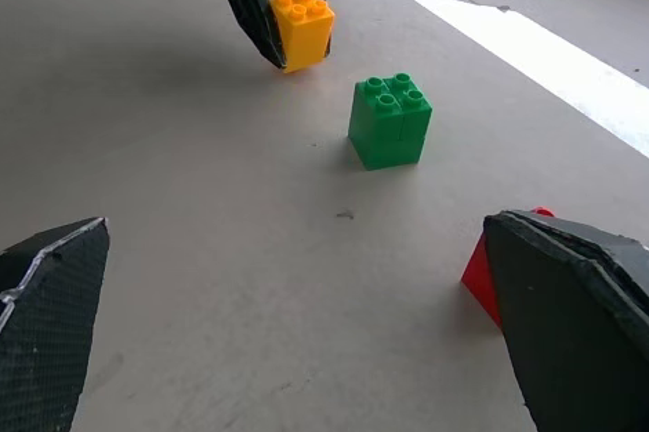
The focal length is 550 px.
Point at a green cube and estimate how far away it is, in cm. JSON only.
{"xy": [390, 109], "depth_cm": 27.3}
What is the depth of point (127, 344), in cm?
22.3
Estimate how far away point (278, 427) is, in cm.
20.0
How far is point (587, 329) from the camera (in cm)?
6.9
